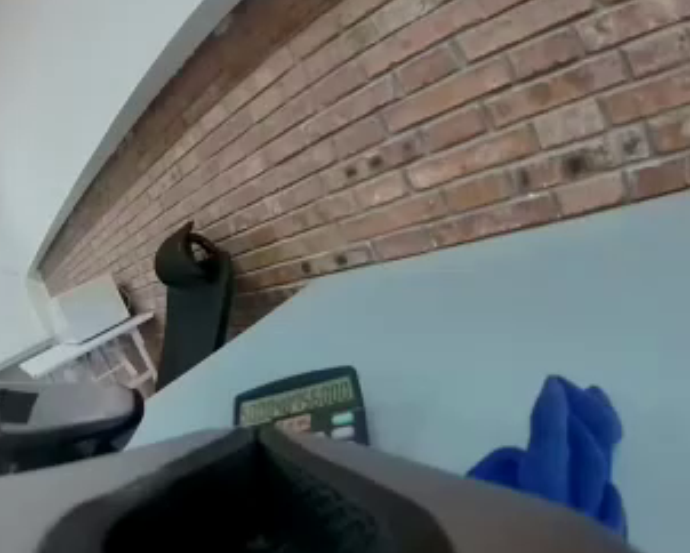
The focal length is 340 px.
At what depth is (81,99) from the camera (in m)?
0.899

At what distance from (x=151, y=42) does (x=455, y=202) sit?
804 mm

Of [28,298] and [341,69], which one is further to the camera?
[28,298]

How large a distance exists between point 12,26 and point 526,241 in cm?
234.3

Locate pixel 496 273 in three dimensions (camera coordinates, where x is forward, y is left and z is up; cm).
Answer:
(50.6, -22.1, 0.4)

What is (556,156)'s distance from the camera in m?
0.546

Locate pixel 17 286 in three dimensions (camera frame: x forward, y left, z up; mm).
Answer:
(2436, 3178, -146)

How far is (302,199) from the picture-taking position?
81.8 cm

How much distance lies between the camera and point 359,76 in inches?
25.12

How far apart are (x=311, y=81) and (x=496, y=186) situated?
1.418 ft

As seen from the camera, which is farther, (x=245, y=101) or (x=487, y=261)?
(x=245, y=101)

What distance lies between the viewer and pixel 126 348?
1.451 metres

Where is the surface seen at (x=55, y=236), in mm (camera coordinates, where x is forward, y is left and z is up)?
(1876, 2010, 271)

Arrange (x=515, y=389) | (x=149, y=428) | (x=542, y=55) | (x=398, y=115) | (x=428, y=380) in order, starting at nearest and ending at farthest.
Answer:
(x=515, y=389) < (x=428, y=380) < (x=149, y=428) < (x=542, y=55) < (x=398, y=115)

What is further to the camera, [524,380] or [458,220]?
[458,220]

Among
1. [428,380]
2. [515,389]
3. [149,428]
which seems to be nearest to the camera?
[515,389]

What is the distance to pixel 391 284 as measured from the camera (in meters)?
0.634

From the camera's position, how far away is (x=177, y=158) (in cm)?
98.1

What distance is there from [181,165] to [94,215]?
2.918 feet

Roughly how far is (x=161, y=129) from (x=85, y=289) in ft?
3.144

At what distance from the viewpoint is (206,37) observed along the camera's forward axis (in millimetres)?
744

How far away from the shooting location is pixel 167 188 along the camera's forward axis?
106.0 cm

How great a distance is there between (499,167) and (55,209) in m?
1.934
